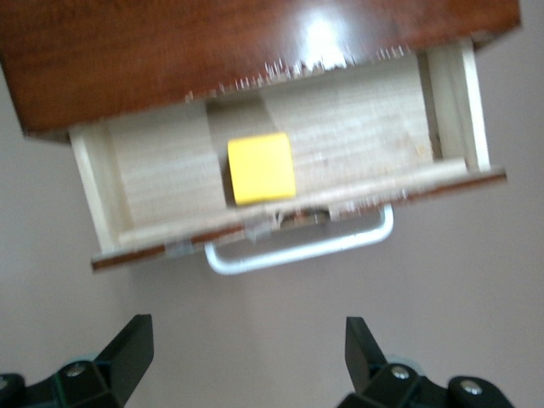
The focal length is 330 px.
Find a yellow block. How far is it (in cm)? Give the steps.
Location: (259, 159)
Edges: (257, 136), (266, 200)
Size in pixels = sqrt((266 - 257)^2 + (200 - 136)^2) = 65 px
Actual size: about 5.2 cm
Depth = focal length * actual size / size in pixels = 330 * 5.2 / 65 = 26.4 cm
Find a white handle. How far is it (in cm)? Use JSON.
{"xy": [225, 267], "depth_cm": 29.2}
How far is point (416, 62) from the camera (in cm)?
31.2
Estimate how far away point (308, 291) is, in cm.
44.9
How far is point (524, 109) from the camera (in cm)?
44.2
